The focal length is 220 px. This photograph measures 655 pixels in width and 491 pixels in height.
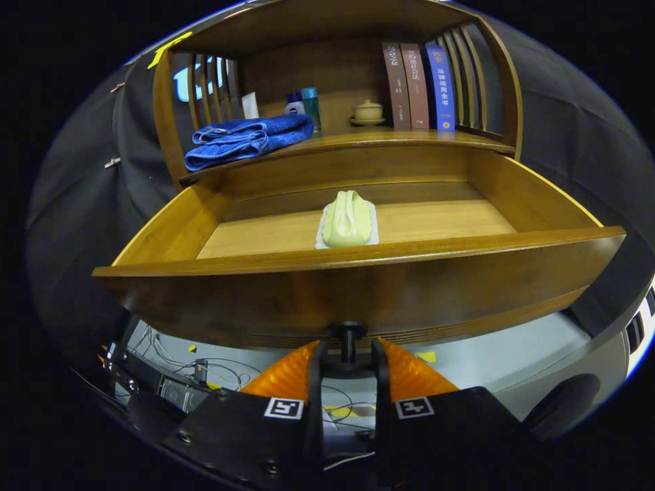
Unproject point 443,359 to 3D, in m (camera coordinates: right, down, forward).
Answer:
(0.445, 0.519, 0.684)

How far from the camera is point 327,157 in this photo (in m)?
0.366

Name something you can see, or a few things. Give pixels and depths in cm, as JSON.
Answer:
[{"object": "drawer", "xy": [360, 286], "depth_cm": 11.6}, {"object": "folded blue towel", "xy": [248, 139], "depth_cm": 26.7}, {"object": "wooden cabinet", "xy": [346, 164], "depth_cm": 37.2}, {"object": "small lidded cream pot", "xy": [368, 110], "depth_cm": 41.2}]

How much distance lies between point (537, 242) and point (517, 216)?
7.97 inches

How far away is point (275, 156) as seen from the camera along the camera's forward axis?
0.271m

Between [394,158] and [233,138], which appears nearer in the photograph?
[233,138]

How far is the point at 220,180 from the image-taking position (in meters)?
0.376

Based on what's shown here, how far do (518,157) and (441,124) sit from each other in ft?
0.629

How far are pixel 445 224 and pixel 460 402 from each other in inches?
10.64

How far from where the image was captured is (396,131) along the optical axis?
1.051 feet

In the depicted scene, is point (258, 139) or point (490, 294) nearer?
point (490, 294)

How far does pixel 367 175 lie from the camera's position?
38.5cm

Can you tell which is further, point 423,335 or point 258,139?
point 258,139

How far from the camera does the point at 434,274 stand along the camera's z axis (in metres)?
0.108

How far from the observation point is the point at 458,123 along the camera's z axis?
361 millimetres

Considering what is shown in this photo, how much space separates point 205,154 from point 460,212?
40.2 centimetres

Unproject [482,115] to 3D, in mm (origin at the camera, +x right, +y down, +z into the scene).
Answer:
(271, -282, 263)

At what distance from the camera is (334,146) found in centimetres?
26.0
